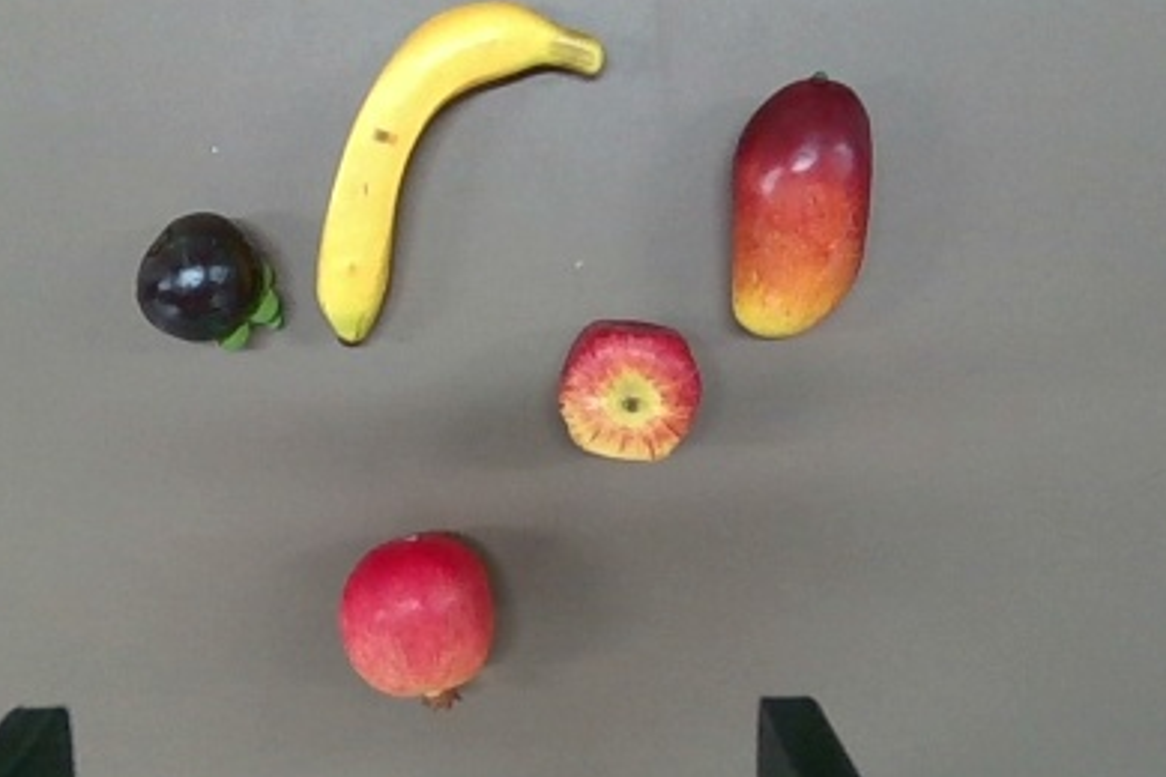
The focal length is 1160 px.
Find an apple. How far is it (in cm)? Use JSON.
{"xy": [629, 375], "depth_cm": 52.6}
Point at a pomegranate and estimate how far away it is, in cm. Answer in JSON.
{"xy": [417, 599], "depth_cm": 54.7}
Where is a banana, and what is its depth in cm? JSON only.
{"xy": [491, 40], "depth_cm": 53.7}
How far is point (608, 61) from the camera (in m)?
0.566
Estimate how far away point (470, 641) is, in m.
0.554
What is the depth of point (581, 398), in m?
0.529
